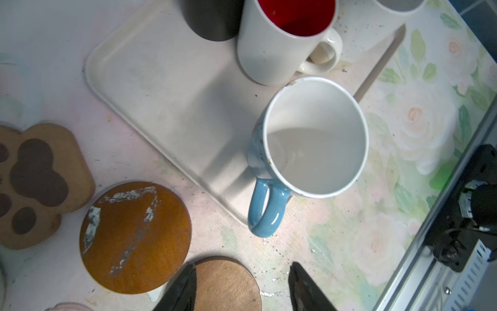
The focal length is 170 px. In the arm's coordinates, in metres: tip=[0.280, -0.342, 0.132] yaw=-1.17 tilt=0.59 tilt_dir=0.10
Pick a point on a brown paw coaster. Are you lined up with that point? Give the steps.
Brown paw coaster: at (47, 185)
Spot straight below the gripper: (221, 223)
Error right in the image ≈ -0.177 m
Error up in the image ≈ 0.044 m
Image right, in the arm's axes = (cos(yaw), sin(yaw)) = (cos(-1.17), sin(-1.17)) = (0.390, -0.921)
Image up, in the arm's axes = (-sin(yaw), cos(yaw)) = (0.921, 0.390)
Move = error right × image right + error up × image up = -0.177 × (0.390, -0.921) + 0.044 × (0.921, 0.390) = (-0.029, 0.180) m
New position = tip + move = (0.280, -0.342) + (-0.029, 0.180) = (0.251, -0.162) m
Distance to move = √((-0.029)² + 0.180²) = 0.182 m
Lined up (within 0.02 m)? 0.182 ≥ 0.02, so no
